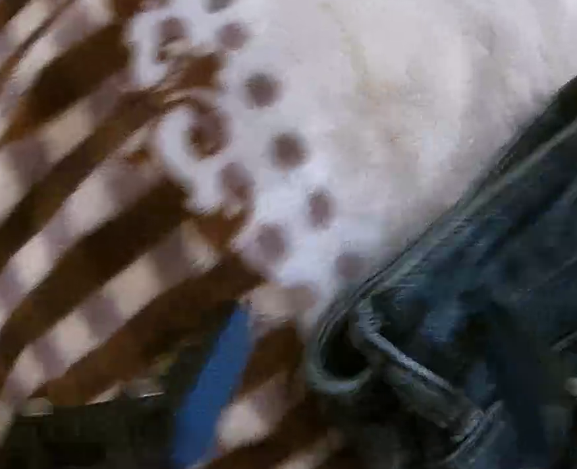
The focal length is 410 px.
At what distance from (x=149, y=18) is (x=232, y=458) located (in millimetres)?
156

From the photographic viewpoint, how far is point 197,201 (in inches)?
4.89

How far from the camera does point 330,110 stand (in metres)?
0.124

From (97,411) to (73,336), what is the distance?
6.4cm

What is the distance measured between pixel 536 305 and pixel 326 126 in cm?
8.9

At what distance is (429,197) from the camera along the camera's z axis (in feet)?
0.419

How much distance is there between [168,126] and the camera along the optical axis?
0.122 m

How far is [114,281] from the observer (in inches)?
4.92

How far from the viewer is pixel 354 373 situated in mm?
119

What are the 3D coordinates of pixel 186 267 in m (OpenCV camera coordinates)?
(-0.033, 0.011, 0.126)

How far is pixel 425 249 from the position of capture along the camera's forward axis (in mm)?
113

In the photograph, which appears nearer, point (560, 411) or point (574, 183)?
point (560, 411)

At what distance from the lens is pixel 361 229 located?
0.127m

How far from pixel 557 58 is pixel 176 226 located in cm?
15.8

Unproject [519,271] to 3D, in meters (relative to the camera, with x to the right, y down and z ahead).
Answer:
(0.071, 0.013, 0.111)

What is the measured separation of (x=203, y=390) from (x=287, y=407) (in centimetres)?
5.4

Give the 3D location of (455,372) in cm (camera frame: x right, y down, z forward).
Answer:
(4.6, 4.0, 10.4)

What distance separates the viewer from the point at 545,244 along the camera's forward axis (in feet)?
0.354

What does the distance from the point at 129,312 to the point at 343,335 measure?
0.070 meters

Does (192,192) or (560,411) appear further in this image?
(192,192)

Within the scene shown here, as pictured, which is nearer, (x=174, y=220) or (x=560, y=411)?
(x=560, y=411)
